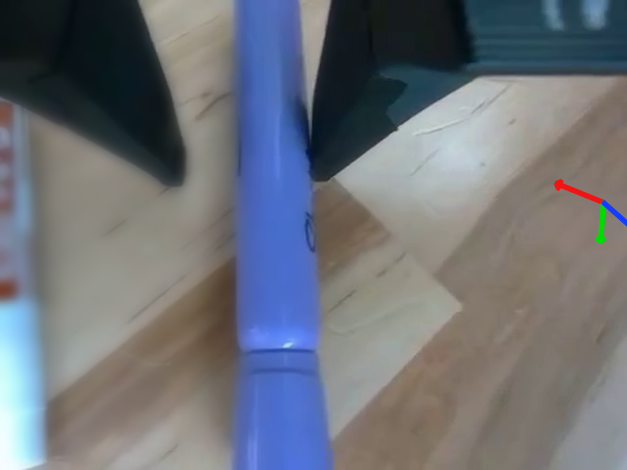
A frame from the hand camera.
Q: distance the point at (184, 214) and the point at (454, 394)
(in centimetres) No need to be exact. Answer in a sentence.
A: distance from the point at (184, 214) to the point at (454, 394) is roughly 6 centimeters
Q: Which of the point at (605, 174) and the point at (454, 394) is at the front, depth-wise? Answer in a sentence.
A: Of the point at (605, 174) and the point at (454, 394), the lower depth value goes to the point at (454, 394).
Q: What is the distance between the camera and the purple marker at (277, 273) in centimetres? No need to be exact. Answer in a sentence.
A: The range from the camera to the purple marker at (277, 273) is 7 centimeters.
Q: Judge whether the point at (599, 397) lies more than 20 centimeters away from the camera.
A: No
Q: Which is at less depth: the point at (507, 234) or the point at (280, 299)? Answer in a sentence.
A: Of the point at (507, 234) and the point at (280, 299), the camera is closer to the point at (280, 299).
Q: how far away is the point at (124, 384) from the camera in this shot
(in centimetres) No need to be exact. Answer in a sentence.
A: From where the picture was taken, the point at (124, 384) is about 6 centimeters away.
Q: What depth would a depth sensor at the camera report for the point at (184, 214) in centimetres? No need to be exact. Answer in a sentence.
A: The camera is separated from the point at (184, 214) by 8 centimeters.
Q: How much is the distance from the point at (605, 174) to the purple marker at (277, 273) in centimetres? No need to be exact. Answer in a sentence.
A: A straight line from the point at (605, 174) to the purple marker at (277, 273) would be 8 centimeters long.
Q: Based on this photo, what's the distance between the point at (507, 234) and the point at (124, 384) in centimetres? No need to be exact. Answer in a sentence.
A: From the point at (507, 234) to the point at (124, 384) it is 8 centimeters.
